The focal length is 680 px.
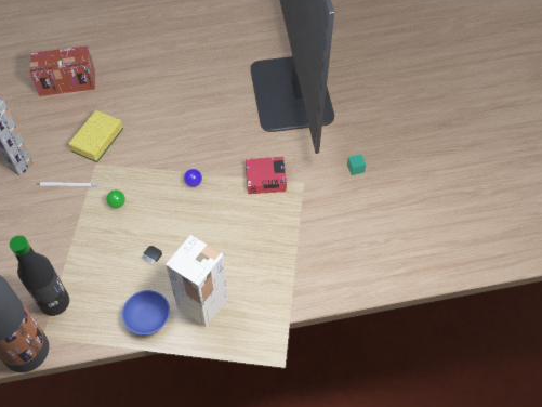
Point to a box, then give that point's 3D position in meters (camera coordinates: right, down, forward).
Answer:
[4, 133], at (-0.543, -0.143, 1.349)

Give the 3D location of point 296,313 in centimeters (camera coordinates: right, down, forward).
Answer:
(4.9, 20.9, 128.7)

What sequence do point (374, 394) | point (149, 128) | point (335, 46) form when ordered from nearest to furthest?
1. point (149, 128)
2. point (335, 46)
3. point (374, 394)

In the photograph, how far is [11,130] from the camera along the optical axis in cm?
136.1

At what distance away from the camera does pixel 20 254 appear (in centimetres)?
110.3

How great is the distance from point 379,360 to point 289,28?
1071mm

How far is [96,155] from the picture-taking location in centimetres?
146.2

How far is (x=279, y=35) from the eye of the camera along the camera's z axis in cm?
169.6

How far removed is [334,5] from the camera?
1.754 metres

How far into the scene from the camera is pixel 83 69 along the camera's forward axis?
153.8cm

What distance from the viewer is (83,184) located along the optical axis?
1437 millimetres

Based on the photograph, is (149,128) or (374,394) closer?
(149,128)

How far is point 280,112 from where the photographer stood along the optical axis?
5.073 ft

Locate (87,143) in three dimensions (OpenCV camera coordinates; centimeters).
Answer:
(-40.5, -13.2, 146.8)

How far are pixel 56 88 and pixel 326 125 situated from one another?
63.8cm

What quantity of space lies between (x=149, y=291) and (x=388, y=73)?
78.0 centimetres

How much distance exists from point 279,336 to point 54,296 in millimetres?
424

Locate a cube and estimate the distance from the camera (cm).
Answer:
(356,165), 144.1 cm
